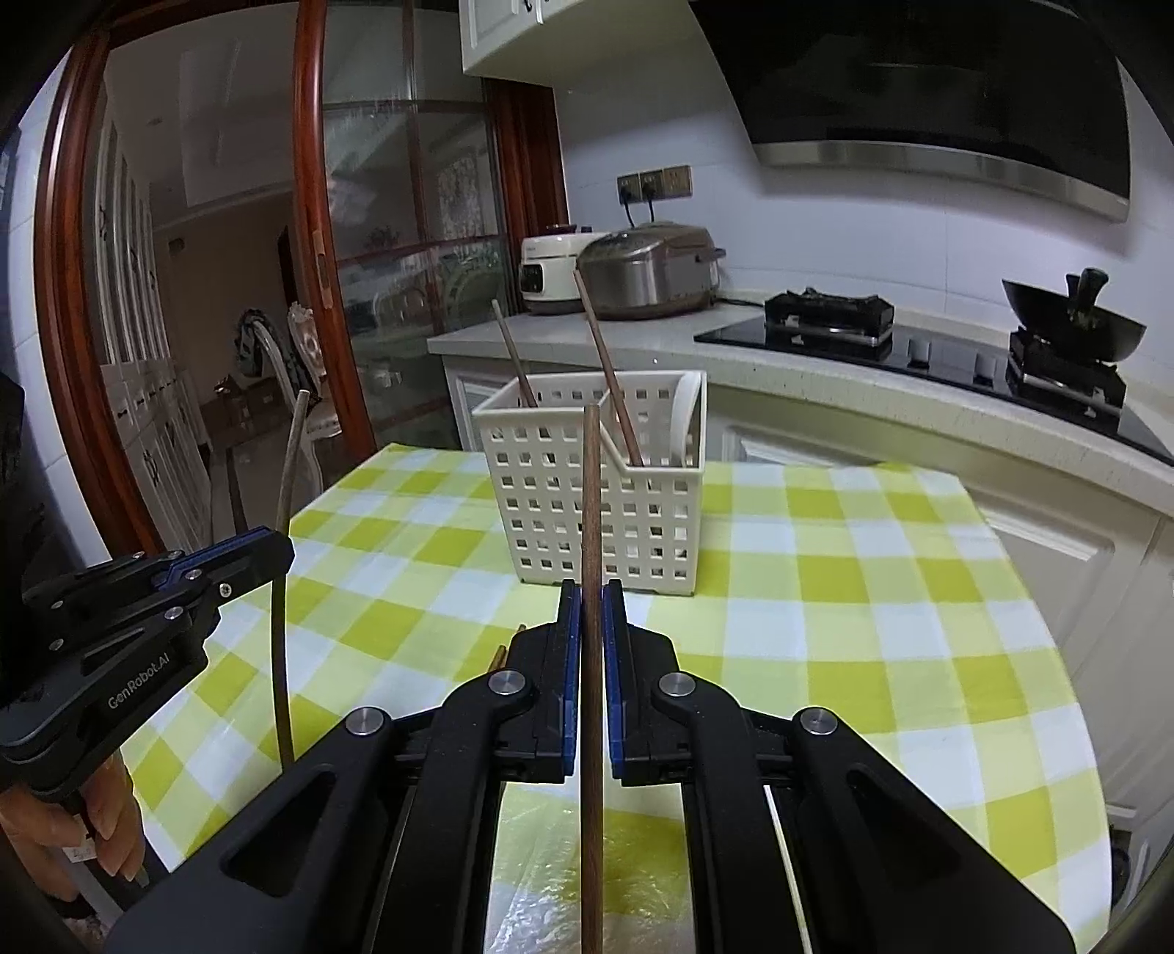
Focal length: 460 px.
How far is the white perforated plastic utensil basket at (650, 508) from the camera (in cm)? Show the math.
Actual size ≈ 14.3 cm
Edges: (491, 476), (701, 484)
Apparent size = √((701 − 491)² + (484 − 476)²) = 210 px
Depth = focal length × actual size / apparent size = 460 × 14.3 / 210 = 31.3 cm
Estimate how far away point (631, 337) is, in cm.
75.9
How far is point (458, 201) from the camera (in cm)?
122.0
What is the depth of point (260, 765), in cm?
20.1
